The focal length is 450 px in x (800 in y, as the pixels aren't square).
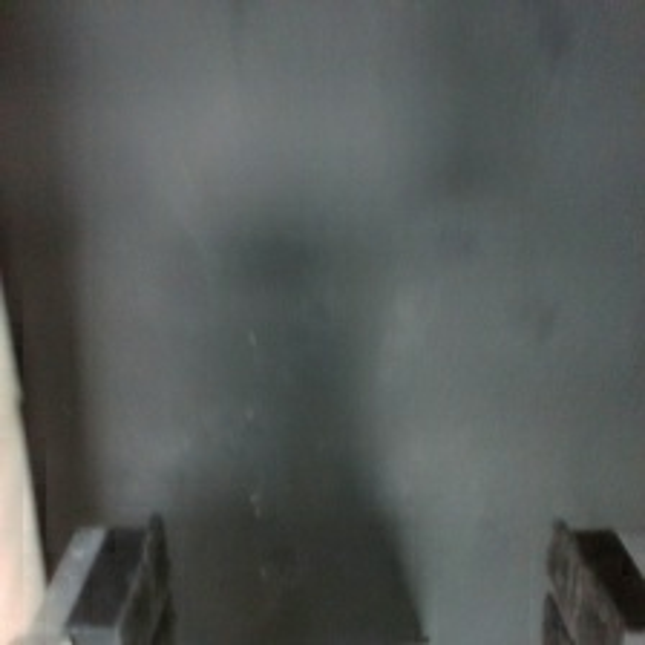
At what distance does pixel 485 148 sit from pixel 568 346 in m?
0.04

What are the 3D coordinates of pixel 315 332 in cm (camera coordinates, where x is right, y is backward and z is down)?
(-0.3, -11.3, 0.2)

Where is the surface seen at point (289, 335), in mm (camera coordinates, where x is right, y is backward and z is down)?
(-9, -112, 3)

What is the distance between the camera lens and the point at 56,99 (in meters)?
0.09

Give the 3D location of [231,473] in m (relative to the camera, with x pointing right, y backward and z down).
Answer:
(-0.026, -0.122, 0.024)

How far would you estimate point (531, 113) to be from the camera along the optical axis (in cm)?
10.4

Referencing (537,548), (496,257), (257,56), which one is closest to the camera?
(257,56)

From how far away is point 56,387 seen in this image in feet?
0.36

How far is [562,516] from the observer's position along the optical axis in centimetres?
14.2

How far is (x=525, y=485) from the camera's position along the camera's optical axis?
0.14 m

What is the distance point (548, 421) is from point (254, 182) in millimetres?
91

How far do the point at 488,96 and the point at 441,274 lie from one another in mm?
26

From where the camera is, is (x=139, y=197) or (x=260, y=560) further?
(x=260, y=560)

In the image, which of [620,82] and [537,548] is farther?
[537,548]

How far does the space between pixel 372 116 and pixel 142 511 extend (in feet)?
0.27

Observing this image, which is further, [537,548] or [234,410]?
[537,548]

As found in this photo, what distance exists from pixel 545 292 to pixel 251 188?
76mm

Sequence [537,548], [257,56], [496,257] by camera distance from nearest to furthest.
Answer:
[257,56], [496,257], [537,548]

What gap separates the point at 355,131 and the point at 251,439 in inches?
2.07

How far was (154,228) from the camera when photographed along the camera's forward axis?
0.331ft

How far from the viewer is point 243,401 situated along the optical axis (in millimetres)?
116

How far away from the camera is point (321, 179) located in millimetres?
102

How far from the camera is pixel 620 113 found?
107 mm
